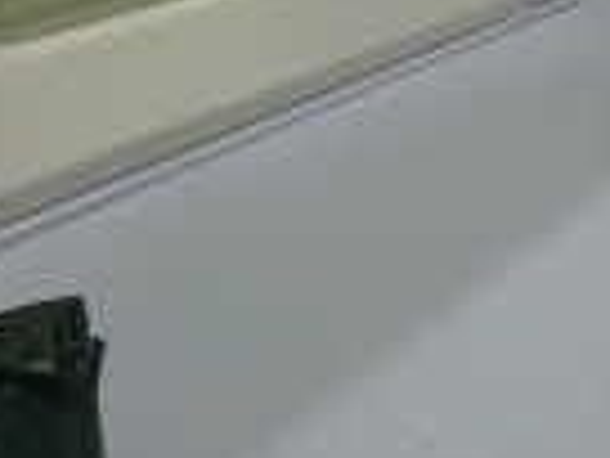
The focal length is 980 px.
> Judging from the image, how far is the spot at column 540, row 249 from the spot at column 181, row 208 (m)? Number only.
0.098
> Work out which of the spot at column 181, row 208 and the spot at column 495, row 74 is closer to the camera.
spot at column 181, row 208
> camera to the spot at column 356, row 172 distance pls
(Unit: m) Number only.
0.290
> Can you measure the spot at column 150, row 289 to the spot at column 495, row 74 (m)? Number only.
0.169
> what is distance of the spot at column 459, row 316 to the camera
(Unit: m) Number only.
0.243
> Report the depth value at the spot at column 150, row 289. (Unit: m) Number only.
0.240
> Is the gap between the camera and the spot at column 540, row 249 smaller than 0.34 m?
yep
